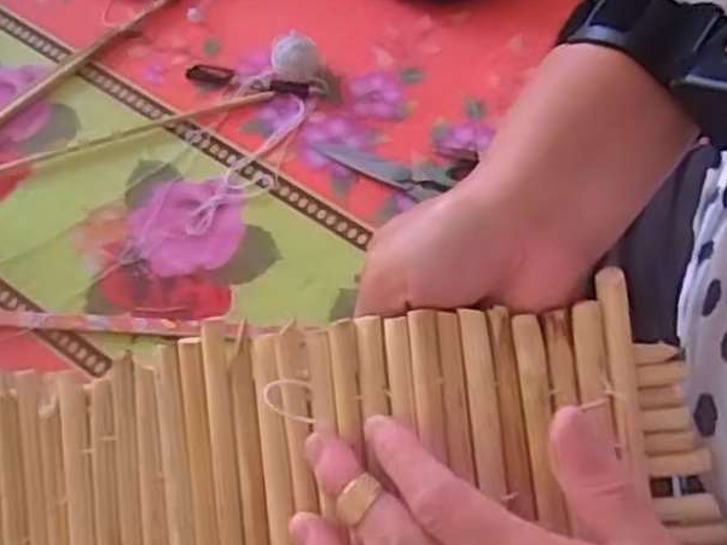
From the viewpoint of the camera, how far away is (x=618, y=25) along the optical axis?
1.063 ft

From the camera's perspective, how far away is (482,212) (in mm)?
318

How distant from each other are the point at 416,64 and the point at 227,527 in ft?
1.94

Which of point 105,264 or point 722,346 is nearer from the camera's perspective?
point 722,346

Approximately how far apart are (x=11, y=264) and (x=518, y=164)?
0.56m

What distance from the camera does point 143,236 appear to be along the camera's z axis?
2.456ft

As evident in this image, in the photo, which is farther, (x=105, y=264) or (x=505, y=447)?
(x=105, y=264)

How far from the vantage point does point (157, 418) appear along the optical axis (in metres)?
0.33

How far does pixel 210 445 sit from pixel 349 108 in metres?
0.53

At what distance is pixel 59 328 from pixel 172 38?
314 mm

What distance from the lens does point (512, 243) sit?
0.32m

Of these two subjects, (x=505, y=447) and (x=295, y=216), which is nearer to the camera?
(x=505, y=447)

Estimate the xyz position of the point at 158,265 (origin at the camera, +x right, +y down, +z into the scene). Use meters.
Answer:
(-0.183, -0.008, 0.741)

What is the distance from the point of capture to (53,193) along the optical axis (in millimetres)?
750

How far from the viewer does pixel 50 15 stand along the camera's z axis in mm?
840

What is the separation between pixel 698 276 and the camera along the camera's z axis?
0.39 m

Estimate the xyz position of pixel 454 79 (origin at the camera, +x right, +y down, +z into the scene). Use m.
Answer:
(0.088, -0.191, 0.819)

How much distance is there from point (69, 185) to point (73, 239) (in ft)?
0.17

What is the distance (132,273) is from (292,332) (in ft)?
1.45

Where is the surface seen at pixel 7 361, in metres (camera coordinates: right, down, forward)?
(-0.302, 0.074, 0.702)

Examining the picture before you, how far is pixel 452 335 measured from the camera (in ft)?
1.08
